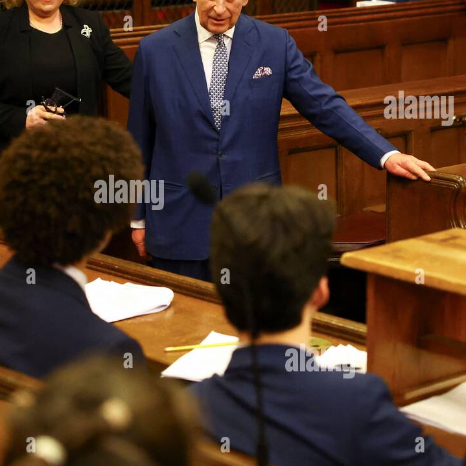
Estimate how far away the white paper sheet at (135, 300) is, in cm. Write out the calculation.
Opposite edges: (85, 292), (171, 304)
Actual size parallel to the image plane ≈ 20.8 cm
Size in the image = sqrt((171 - 85)^2 + (304 - 292)^2) = 87 px
Focal length ≈ 1150 px
Depth = focal length * actual size / size in the image = 1150 * 20.8 / 87 = 274.9 cm
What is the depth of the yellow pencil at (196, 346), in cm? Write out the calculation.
Opposite edges: (163, 350), (237, 342)
Actual size parallel to the image plane ≈ 16.0 cm
Size in the image = sqrt((237 - 163)^2 + (350 - 342)^2) = 74 px
Depth = focal length * actual size / size in the image = 1150 * 16.0 / 74 = 248.6 cm
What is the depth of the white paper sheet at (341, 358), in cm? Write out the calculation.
Opposite edges: (316, 357), (367, 361)
Actual size parallel to the image plane ≈ 10.4 cm
Size in the image = sqrt((367 - 316)^2 + (361 - 357)^2) = 51 px
Depth = focal length * actual size / size in the image = 1150 * 10.4 / 51 = 234.5 cm
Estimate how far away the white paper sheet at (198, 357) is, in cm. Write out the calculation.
Opposite edges: (161, 375), (238, 338)
Actual size parallel to the image plane ≈ 17.2 cm
Size in the image = sqrt((238 - 161)^2 + (375 - 338)^2) = 85 px
Depth = focal length * actual size / size in the image = 1150 * 17.2 / 85 = 232.7 cm
